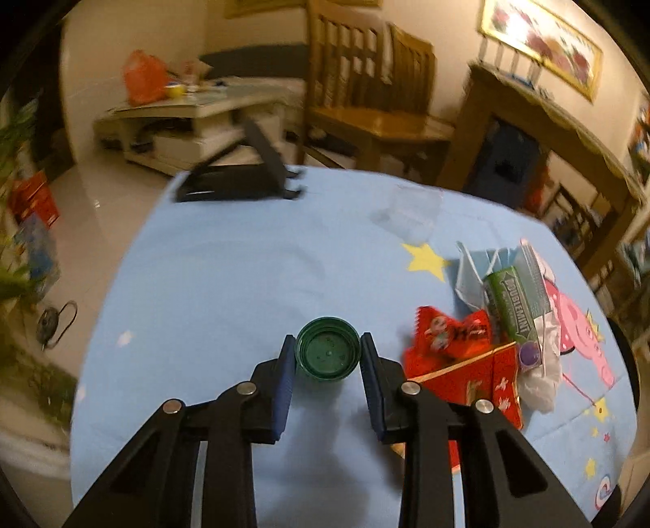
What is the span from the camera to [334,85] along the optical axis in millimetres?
761

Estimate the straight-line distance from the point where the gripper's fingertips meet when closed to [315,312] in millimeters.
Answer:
34

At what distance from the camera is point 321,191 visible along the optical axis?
26.2cm

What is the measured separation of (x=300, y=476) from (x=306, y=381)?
5.5 centimetres

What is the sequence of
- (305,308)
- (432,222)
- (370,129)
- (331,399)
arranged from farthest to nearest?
(370,129) → (432,222) → (305,308) → (331,399)

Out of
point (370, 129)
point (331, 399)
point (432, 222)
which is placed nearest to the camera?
point (331, 399)

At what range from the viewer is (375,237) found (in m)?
0.22

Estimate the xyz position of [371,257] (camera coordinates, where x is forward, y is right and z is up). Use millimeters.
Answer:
(203, 37, 19)

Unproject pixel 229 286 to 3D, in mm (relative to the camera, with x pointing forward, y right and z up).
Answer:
(165, -68, -5)

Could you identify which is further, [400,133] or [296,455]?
[400,133]

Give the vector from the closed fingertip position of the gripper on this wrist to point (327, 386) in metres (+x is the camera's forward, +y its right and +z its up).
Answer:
(0.000, 0.000, -0.025)

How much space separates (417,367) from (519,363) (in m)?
0.08

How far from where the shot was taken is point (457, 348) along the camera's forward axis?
0.436 ft

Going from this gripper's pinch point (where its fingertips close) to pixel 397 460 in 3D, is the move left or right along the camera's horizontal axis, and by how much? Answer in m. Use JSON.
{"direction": "right", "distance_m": 0.038}

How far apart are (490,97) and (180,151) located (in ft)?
4.17

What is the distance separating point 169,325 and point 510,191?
1.59 m

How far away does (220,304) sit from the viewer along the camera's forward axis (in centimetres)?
15.5

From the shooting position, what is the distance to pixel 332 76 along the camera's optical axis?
726 millimetres

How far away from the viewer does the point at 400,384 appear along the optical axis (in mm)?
82

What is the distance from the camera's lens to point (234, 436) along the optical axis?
56 millimetres

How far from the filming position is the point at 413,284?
0.19 m

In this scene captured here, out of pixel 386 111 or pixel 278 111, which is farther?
pixel 278 111

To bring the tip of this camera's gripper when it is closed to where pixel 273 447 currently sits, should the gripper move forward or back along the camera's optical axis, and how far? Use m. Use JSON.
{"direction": "back", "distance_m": 0.026}

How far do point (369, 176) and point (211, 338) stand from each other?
270 millimetres

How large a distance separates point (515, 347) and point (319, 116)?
33.18 inches

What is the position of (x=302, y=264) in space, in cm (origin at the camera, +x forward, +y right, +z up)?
(18.8, -1.9, 1.2)

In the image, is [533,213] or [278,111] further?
[533,213]
